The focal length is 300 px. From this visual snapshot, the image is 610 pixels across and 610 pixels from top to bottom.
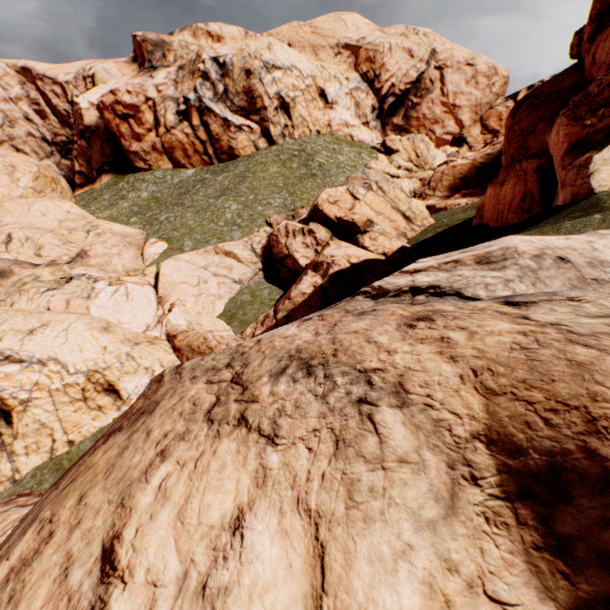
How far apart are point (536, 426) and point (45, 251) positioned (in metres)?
35.1

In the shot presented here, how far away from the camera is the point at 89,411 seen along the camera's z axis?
55.1 ft

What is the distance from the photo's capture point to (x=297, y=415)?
1655 millimetres

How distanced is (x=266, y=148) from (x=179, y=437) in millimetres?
51781

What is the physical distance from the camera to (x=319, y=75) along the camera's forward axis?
50.7 meters

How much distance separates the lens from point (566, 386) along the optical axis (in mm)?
1107

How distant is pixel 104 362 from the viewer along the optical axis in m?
17.5

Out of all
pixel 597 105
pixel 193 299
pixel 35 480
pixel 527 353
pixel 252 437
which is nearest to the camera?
pixel 527 353

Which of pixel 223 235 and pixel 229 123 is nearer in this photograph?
pixel 223 235

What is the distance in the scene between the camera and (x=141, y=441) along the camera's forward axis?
2002mm

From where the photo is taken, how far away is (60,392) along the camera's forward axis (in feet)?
51.4

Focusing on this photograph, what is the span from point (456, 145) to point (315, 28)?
1380 inches

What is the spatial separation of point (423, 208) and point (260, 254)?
1876 cm

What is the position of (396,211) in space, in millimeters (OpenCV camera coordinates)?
(8044, -8297, 26953)

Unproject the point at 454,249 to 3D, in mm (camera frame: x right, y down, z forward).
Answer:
(7810, -2919, 15969)

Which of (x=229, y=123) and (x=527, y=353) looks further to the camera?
(x=229, y=123)

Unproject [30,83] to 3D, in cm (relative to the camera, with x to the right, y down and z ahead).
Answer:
(-5298, -4284, 5897)

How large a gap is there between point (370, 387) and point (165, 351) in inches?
836

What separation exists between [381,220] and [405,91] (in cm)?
4540

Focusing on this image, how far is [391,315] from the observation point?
2.93m

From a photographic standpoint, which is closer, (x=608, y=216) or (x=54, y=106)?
(x=608, y=216)

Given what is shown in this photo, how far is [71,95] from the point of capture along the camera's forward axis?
57438 mm

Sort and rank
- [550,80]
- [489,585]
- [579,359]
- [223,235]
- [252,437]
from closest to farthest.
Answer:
[489,585], [579,359], [252,437], [550,80], [223,235]
